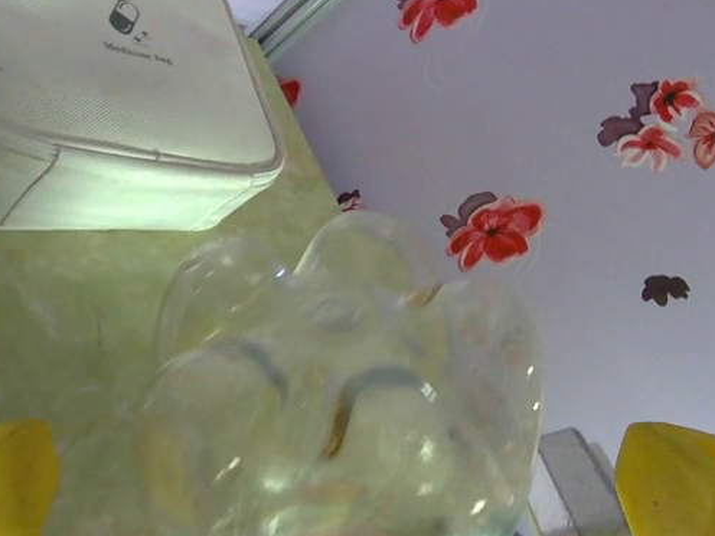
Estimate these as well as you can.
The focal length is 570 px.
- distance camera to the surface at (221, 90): 43 centimeters
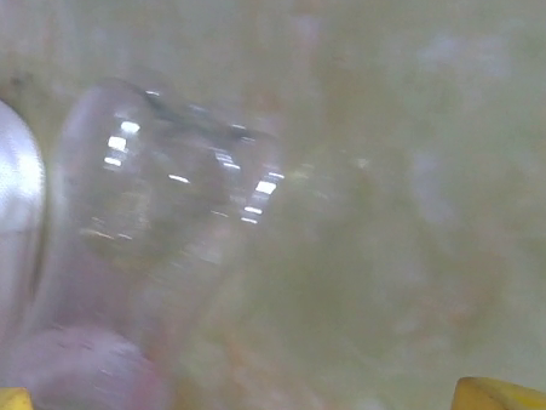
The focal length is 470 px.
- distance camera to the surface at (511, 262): 12 centimeters
